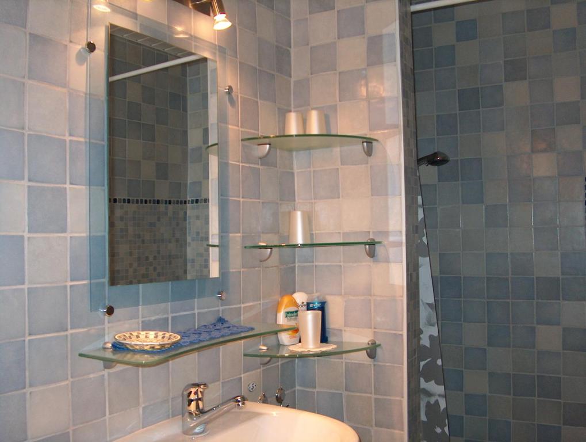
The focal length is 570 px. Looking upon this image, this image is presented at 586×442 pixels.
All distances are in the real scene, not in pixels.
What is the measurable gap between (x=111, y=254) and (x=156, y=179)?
0.72 ft

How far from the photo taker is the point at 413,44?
2018 millimetres

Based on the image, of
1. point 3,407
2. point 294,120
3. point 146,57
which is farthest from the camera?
point 294,120

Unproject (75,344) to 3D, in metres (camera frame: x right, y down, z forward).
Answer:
(-0.46, 0.26, 1.19)

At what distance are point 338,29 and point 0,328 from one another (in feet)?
4.41

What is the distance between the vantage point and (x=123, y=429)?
50.9 inches

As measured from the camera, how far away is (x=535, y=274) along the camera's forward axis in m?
1.89

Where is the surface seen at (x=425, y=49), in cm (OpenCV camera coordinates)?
(47, -61, 203)

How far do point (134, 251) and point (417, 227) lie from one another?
94 cm

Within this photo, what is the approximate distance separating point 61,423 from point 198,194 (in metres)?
0.63

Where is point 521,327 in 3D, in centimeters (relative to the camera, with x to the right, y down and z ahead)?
(77, 36, 191)

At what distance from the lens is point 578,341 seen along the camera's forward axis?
72.1 inches

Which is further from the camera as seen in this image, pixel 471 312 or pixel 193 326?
pixel 471 312

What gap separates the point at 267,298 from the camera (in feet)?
5.85

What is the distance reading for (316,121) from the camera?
179cm

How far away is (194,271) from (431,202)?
3.08 ft

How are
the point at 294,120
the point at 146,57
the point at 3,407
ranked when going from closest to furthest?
the point at 3,407 → the point at 146,57 → the point at 294,120

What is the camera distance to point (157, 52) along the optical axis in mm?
1405

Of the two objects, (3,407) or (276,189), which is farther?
(276,189)

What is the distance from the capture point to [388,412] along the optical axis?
174 cm

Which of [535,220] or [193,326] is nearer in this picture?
[193,326]

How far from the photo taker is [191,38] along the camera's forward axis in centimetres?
151

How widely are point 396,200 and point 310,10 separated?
714 millimetres
